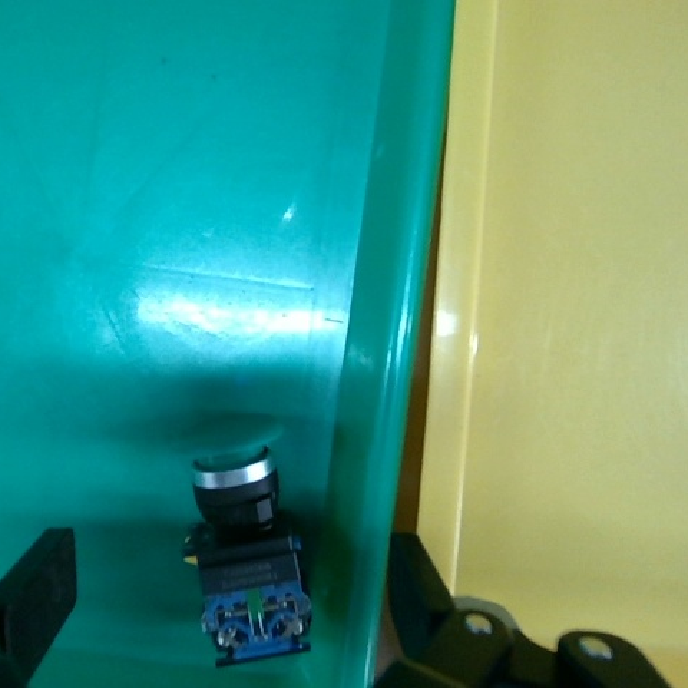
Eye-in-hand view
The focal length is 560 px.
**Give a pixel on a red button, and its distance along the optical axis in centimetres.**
red button not visible

**Point to the green button, then give the depth in centimetres.**
(250, 559), 18 cm

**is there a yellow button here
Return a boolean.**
false

